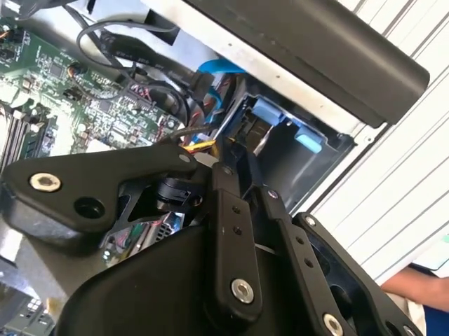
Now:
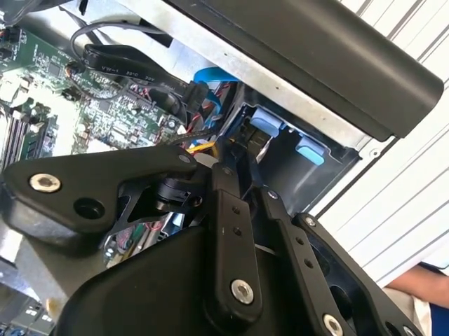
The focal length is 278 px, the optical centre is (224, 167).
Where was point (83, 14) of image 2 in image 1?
[90, 13]
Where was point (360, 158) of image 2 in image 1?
[356, 144]
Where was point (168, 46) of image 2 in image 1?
[171, 44]
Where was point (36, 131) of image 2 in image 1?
[36, 130]
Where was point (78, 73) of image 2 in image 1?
[80, 73]
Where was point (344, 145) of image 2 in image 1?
[341, 132]
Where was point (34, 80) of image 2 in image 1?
[35, 81]
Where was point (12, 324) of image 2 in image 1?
[6, 328]
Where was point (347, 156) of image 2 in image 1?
[343, 145]
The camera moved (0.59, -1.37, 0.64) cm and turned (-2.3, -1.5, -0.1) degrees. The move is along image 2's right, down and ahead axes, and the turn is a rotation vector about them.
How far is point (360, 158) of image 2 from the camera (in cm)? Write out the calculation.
Match in image 1: (356, 144)
Lens distortion: small
With the camera's turn undone = (356, 144) rotated by (2.3, 1.5, 0.1) degrees = (366, 133)
Disparity in y = 133 - 158 = -25 px
Pixels from centre = 133 - 167 = -34 px
Depth = (focal length * move down - pixels from centre * move ahead) / disparity = (278 * (-1.37) - (-34) * 0.64) / (-25) = (-380.86 - (-21.76)) / (-25) = -359.1 / (-25) = 14.4 cm
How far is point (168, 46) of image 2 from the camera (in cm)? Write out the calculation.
Match in image 1: (171, 44)
Lens distortion: small
With the camera's turn undone = (171, 44) rotated by (2.3, 1.5, 0.1) degrees = (178, 31)
Disparity in y = 31 - 46 = -15 px
Pixels from centre = 31 - 167 = -136 px
Depth = (focal length * move down - pixels from centre * move ahead) / disparity = (278 * (-1.37) - (-136) * 0.64) / (-15) = (-380.86 - (-87.04)) / (-15) = -293.82 / (-15) = 19.6 cm
